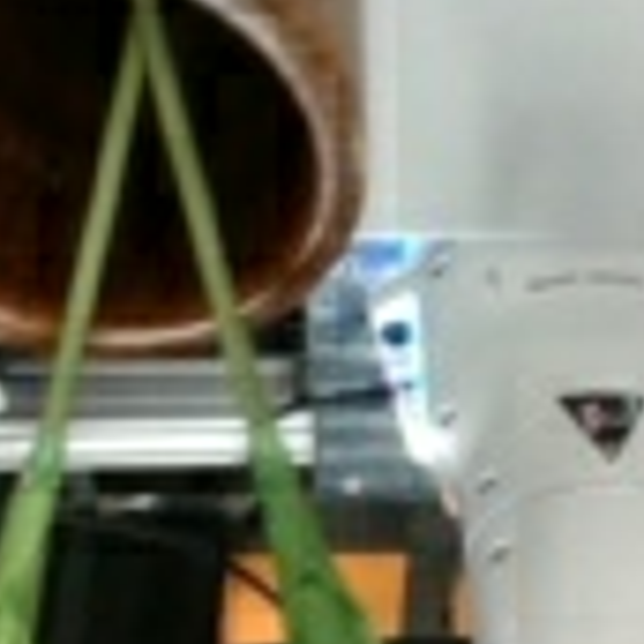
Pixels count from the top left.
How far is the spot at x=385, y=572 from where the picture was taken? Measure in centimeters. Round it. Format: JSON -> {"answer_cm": 234}
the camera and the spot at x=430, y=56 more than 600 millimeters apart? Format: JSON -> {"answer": false}
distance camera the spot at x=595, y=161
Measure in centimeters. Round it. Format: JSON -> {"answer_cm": 37}
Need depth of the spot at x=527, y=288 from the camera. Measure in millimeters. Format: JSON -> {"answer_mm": 516}
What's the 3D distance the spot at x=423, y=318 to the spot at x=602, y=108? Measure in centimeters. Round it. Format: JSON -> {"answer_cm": 21}
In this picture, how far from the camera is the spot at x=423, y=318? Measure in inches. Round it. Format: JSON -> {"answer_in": 22}
